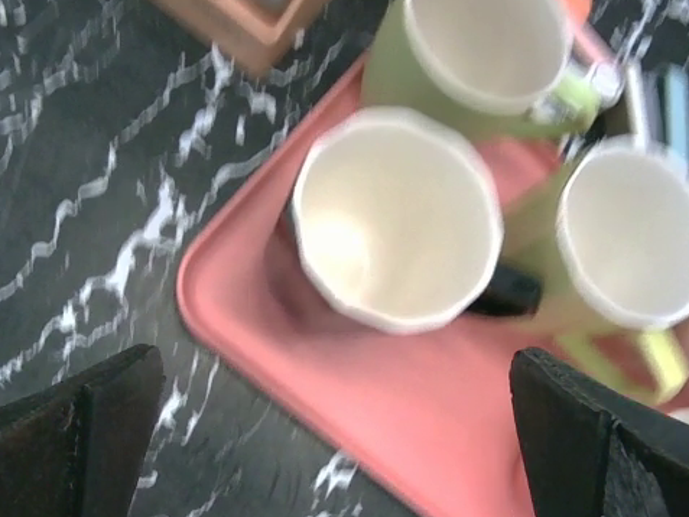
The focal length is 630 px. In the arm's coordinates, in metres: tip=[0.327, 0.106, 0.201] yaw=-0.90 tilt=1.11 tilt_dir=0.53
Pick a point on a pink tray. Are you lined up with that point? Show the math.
Pink tray: at (400, 397)
Going straight down, the gripper lands at: (245, 394)
Gap right in the image ≈ 0.083 m
Gap up in the image ≈ -0.001 m
Image right, in the arm's axes = (cos(yaw), sin(yaw)) = (cos(-0.90), sin(-0.90)) = (0.622, -0.783)
Image up, in the arm's axes = (-sin(yaw), cos(yaw)) = (0.783, 0.622)
Move = gap right * image right + gap up * image up = 0.083 * (0.622, -0.783) + (-0.001) * (0.783, 0.622) = (0.051, -0.066) m
Target = tip + move = (0.327, 0.106) + (0.051, -0.066) = (0.378, 0.040) m
Distance to move = sqrt(0.051^2 + (-0.066)^2) = 0.083 m
Lined up (within 0.02 m)? 0.083 >= 0.02, so no
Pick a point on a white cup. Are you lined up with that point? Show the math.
White cup: at (396, 207)
Going straight down, the gripper lands at: (245, 394)
Gap right in the image ≈ 0.057 m
Gap up in the image ≈ 0.082 m
Image right, in the arm's axes = (cos(yaw), sin(yaw)) = (cos(-0.90), sin(-0.90)) = (0.622, -0.783)
Image up, in the arm's axes = (-sin(yaw), cos(yaw)) = (0.783, 0.622)
Move = gap right * image right + gap up * image up = 0.057 * (0.622, -0.783) + 0.082 * (0.783, 0.622) = (0.100, 0.006) m
Target = tip + move = (0.327, 0.106) + (0.100, 0.006) = (0.427, 0.112) m
Distance to move = sqrt(0.100^2 + 0.006^2) = 0.100 m
Lined up (within 0.02 m)? 0.100 >= 0.02, so no
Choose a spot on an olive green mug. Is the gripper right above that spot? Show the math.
Olive green mug: at (473, 46)
Going straight down, the gripper lands at: (245, 394)
Gap right in the image ≈ 0.107 m
Gap up in the image ≈ 0.181 m
Image right, in the arm's axes = (cos(yaw), sin(yaw)) = (cos(-0.90), sin(-0.90)) = (0.622, -0.783)
Image up, in the arm's axes = (-sin(yaw), cos(yaw)) = (0.783, 0.622)
Move = gap right * image right + gap up * image up = 0.107 * (0.622, -0.783) + 0.181 * (0.783, 0.622) = (0.208, 0.029) m
Target = tip + move = (0.327, 0.106) + (0.208, 0.029) = (0.535, 0.135) m
Distance to move = sqrt(0.208^2 + 0.029^2) = 0.210 m
Lined up (within 0.02 m)? 0.210 >= 0.02, so no
